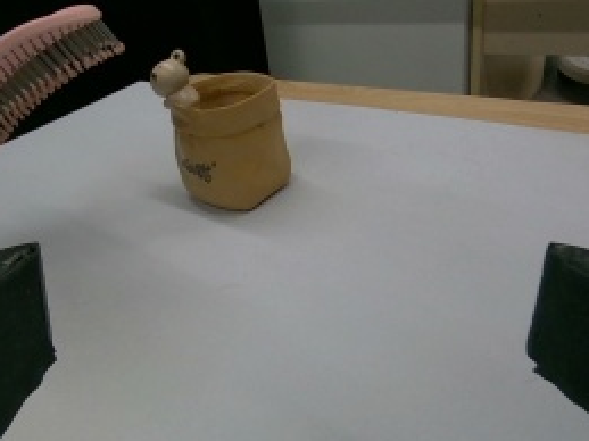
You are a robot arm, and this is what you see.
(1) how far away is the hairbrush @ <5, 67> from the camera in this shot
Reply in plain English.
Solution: The distance from the camera to the hairbrush @ <5, 67> is 23.6 centimetres.
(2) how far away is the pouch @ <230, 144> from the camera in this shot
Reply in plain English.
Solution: The distance from the camera to the pouch @ <230, 144> is 31.5 centimetres.
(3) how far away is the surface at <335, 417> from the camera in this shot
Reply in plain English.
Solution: The distance from the camera to the surface at <335, 417> is 19.9 centimetres.
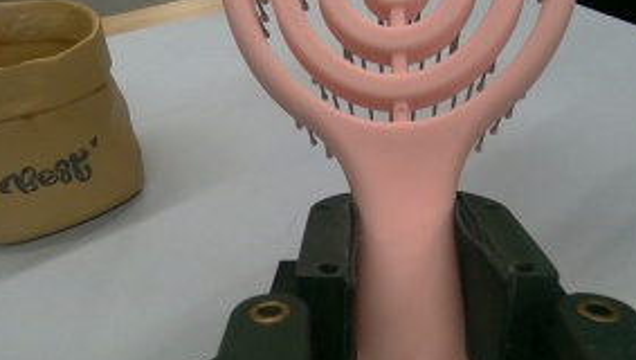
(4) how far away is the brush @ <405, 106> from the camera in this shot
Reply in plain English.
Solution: The distance from the camera to the brush @ <405, 106> is 8.5 centimetres.
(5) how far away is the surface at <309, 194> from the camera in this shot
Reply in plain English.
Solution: The distance from the camera to the surface at <309, 194> is 24.0 centimetres.
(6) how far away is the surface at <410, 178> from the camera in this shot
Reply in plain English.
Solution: The distance from the camera to the surface at <410, 178> is 8.5 centimetres.
